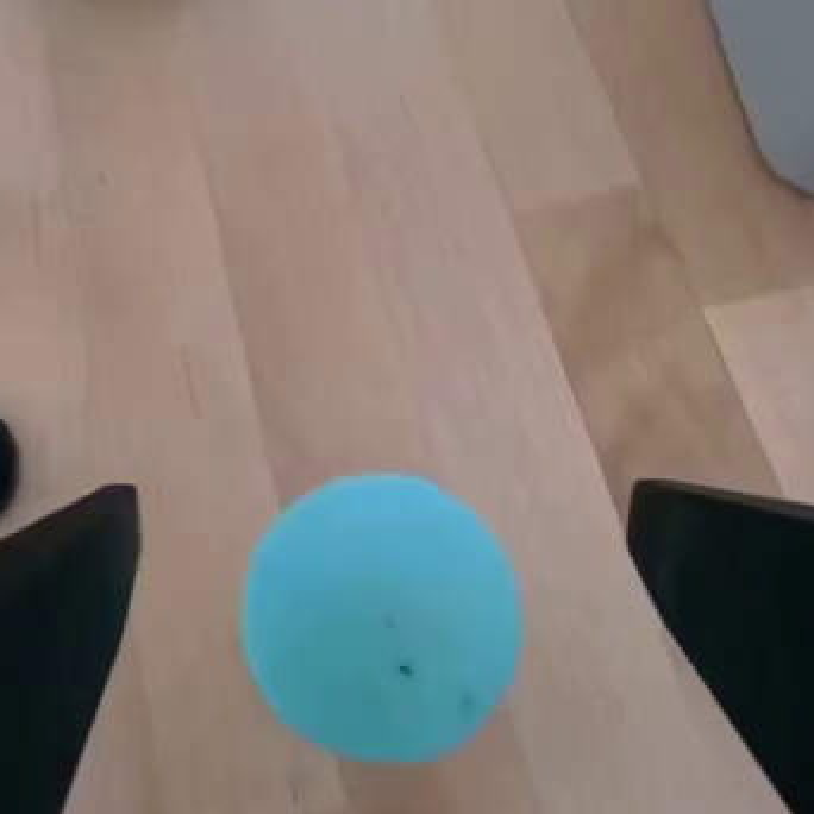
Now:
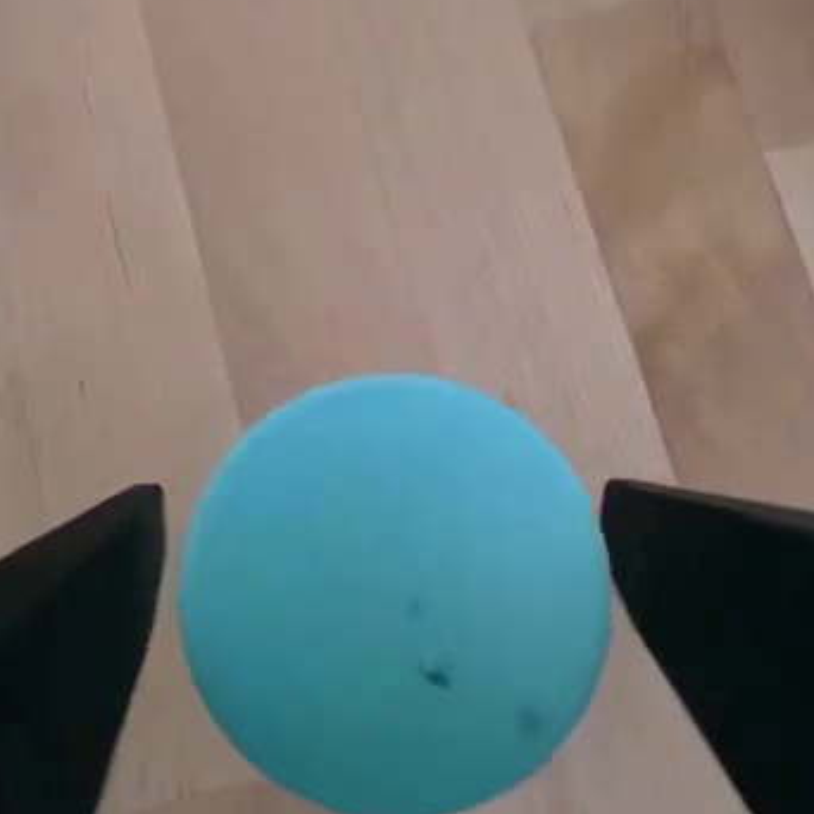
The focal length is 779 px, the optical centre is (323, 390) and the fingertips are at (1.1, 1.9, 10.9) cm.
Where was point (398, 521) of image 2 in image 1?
[382, 566]
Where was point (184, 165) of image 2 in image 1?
[242, 321]
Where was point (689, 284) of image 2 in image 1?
[645, 413]
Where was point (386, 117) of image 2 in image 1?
[400, 284]
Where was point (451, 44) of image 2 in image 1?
[450, 228]
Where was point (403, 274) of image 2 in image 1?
[413, 403]
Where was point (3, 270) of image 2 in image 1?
[103, 401]
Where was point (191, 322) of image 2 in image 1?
[245, 439]
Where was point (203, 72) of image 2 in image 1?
[258, 252]
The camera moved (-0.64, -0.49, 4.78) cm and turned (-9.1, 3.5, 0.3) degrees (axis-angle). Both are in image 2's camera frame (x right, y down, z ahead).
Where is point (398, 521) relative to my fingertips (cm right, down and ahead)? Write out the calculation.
Match in image 1: (382, 566)
Lens distortion: small
With the camera's turn undone = (382, 566) rotated by (9.1, -3.5, -0.3) degrees = (334, 439)
Parallax in y = 439 − 521 = -82 px
Pixels from centre = 439 − 390 = 49 px
Depth = (focal length × move down − pixels from centre × move ahead) ÷ parallax = (779 × (-0.49) − 49 × 4.78) ÷ (-82) = (-381.71 − 234.22) ÷ (-82) = -615.93 ÷ (-82) = 7.5 cm
Right of the camera = (x − centre x) × depth ÷ focal length = (398 − 323) × 7.5 ÷ 779 = 0.7 cm
Down from the camera = (y − centre y) × depth ÷ focal length = (521 − 390) × 7.5 ÷ 779 = 1.3 cm
Offset = (right, down, depth) − fingertips = (0.7, 1.3, 7.5) − (1.1, 1.9, 10.9) = (-0.4, -0.6, -3.4) cm
Between the fingers? maybe
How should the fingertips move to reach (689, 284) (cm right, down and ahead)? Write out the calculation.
Match in image 1: (645, 413)
Lens distortion: small
With the camera's turn undone = (645, 413) rotated by (9.1, -3.5, -0.3) degrees = (593, 288)
Parallax in x = 593 − 689 = -96 px
Pixels from centre = 593 − 323 = 270 px
Depth = (focal length × move right − pixels from centre × move ahead) ÷ parallax = (779 × (-0.64) − 270 × 4.78) ÷ (-96) = (-498.56 − 1290.6) ÷ (-96) = -1789.16 ÷ (-96) = 18.6 cm
Right of the camera = (x − centre x) × depth ÷ focal length = (689 − 323) × 18.6 ÷ 779 = 8.7 cm
Down from the camera = (y − centre y) × depth ÷ focal length = (284 − 390) × 18.6 ÷ 779 = -2.5 cm
Offset = (right, down, depth) − fingertips = (8.7, -2.5, 18.6) − (1.1, 1.9, 10.9) = (7.6, -4.4, 7.7) cm
Between the fingers? no
